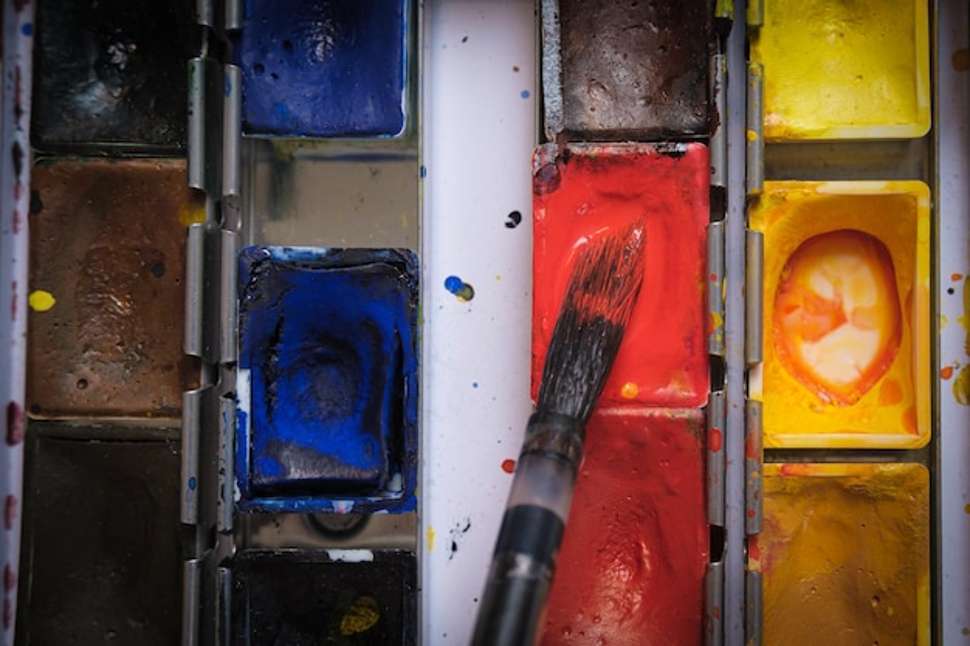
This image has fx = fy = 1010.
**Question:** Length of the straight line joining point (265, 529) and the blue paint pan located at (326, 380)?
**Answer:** 0.018 meters

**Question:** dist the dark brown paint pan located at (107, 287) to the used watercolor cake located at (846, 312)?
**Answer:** 0.086 meters

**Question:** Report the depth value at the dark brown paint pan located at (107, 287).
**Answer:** 0.115 meters

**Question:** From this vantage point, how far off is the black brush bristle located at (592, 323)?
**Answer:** 0.108 meters

